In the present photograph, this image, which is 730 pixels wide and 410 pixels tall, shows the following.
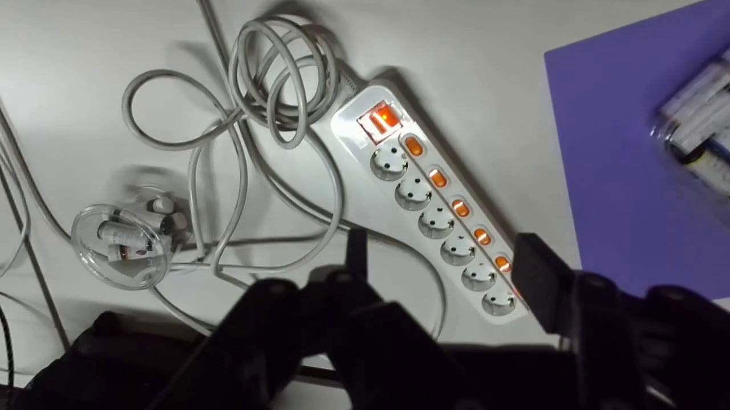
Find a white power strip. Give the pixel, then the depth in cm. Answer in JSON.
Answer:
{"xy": [365, 145], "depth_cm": 42.7}

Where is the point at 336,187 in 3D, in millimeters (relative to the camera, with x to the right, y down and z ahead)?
(-36, -23, 486)

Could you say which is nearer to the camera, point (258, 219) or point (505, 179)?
point (505, 179)

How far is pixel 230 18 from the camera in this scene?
42.3 cm

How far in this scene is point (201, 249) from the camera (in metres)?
0.551

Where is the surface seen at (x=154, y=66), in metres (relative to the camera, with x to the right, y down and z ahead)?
(-0.233, -0.153, 0.458)

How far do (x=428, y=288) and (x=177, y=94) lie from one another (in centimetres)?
37.9

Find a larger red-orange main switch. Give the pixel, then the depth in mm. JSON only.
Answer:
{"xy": [381, 121], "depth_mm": 414}

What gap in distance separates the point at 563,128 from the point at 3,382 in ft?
3.312

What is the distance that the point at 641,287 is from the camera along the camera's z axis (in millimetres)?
494

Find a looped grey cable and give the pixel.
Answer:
(285, 85)

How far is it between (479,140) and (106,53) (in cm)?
41.6

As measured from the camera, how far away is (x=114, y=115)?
49.2cm

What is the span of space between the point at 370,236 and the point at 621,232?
0.283m

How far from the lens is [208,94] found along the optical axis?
43.5cm

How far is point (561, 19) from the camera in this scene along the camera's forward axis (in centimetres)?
38.0

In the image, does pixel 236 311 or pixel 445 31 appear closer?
pixel 236 311

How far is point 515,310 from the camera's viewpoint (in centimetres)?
49.0

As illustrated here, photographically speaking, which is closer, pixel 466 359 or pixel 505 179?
pixel 466 359

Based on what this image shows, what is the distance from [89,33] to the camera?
45.2 cm
